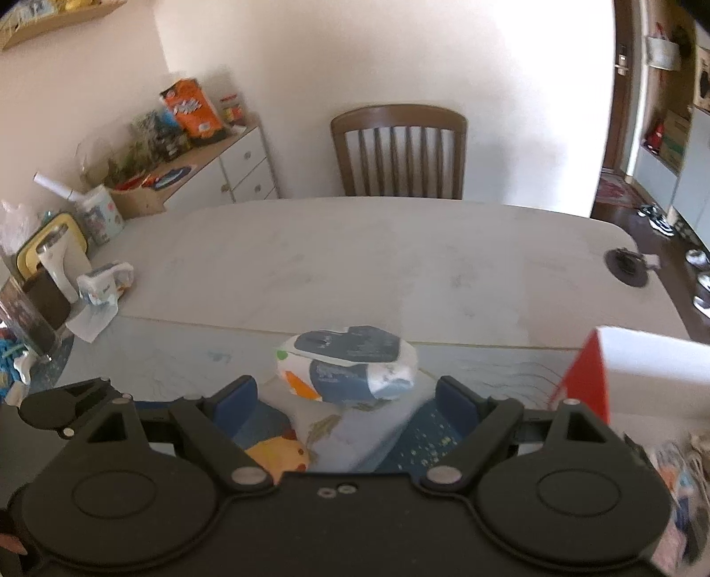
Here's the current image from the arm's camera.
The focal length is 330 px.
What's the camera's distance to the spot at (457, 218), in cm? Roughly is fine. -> 47cm.
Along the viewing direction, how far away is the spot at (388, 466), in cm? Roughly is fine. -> 25cm.
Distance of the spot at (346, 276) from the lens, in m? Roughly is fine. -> 0.41m.
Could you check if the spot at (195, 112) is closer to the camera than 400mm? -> No.
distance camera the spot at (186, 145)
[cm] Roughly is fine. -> 94cm.
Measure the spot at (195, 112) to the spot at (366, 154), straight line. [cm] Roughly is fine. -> 60cm.
